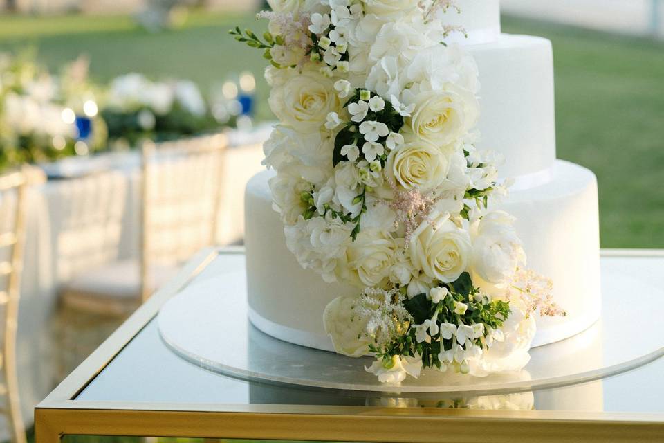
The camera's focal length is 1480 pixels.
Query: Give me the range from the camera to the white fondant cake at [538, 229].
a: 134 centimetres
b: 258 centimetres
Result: a: 134 centimetres
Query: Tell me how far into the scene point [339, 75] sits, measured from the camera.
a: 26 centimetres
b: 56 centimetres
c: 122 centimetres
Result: c: 122 centimetres
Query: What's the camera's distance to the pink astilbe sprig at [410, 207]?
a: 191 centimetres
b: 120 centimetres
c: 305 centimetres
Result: b: 120 centimetres
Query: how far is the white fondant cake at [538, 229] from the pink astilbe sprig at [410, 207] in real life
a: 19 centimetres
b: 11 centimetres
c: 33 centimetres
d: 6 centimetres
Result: a: 19 centimetres
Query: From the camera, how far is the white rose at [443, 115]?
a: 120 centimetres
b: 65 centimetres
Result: a: 120 centimetres
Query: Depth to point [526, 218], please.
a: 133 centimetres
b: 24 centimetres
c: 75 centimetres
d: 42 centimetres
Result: a: 133 centimetres
